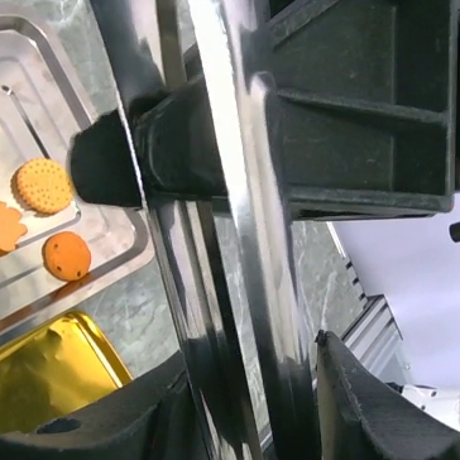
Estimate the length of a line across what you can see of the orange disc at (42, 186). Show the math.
Physical size ≈ 4.8 cm
Edges: (29, 160), (55, 212)
Size in pixels = √((55 - 29)² + (212 - 160)²) = 58 px
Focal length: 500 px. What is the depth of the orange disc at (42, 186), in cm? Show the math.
Depth = focal length × physical size / size in pixels = 500 × 4.8 / 58 = 41.4 cm
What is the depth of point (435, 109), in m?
0.127
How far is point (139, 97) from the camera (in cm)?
9.3
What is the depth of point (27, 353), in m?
0.401
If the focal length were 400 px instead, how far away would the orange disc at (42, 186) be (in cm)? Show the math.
Depth = focal length × physical size / size in pixels = 400 × 4.8 / 58 = 33.1 cm
